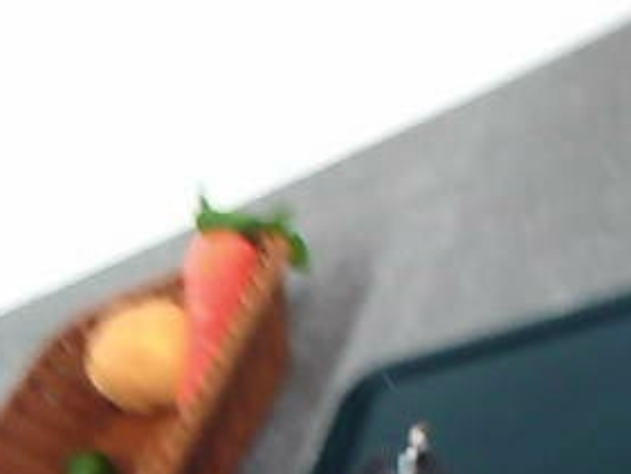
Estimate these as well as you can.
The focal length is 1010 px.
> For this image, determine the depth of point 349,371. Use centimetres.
Around 55.5 centimetres
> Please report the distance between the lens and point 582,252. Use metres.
Around 0.518 metres
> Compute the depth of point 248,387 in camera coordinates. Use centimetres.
Around 54.2 centimetres
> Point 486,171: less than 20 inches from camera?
No
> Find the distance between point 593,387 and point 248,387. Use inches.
Around 7.9 inches
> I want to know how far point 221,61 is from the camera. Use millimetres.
Around 847 millimetres
